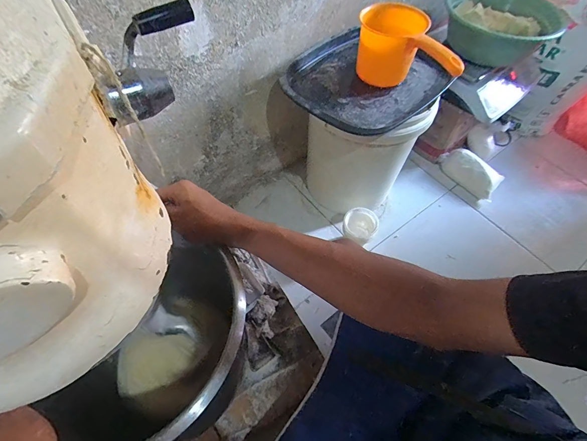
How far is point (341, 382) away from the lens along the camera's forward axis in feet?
1.734

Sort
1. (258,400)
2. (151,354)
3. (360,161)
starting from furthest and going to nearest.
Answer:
(360,161) → (258,400) → (151,354)

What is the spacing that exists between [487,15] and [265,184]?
788 millimetres

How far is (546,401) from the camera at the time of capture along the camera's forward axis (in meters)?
0.437

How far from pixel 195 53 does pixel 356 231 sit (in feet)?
1.899

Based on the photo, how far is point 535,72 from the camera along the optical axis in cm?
108.1

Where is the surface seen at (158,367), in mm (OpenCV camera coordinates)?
(-171, 187, 406)

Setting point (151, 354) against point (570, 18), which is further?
point (570, 18)

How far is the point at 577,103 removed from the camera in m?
1.168

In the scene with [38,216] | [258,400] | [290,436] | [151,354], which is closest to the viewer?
[38,216]

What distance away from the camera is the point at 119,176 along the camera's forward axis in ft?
0.639

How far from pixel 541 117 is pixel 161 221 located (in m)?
1.464

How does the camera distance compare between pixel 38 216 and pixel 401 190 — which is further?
pixel 401 190

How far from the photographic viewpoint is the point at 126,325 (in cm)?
20.4

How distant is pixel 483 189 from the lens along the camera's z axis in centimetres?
102.2

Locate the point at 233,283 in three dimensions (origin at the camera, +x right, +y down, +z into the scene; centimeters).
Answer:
(-6.8, 7.0, 35.8)

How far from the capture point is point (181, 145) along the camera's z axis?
0.725 m

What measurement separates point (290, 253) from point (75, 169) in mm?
241

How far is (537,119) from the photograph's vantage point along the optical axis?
1207 mm

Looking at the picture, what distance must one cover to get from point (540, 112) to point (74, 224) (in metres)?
1.516

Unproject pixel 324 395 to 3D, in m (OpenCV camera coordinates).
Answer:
(0.052, 0.289, 0.530)

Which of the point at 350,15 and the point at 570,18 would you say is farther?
the point at 570,18

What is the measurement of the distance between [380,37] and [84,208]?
66.0cm
